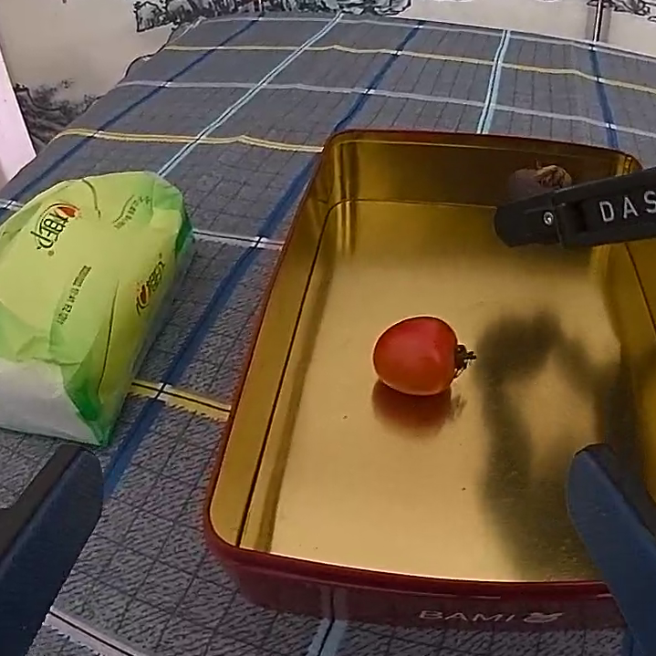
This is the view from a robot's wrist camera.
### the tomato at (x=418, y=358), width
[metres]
0.033 m.

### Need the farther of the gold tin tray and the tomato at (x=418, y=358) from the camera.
The gold tin tray.

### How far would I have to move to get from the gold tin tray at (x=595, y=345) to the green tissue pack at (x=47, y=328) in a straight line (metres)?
0.238 m.

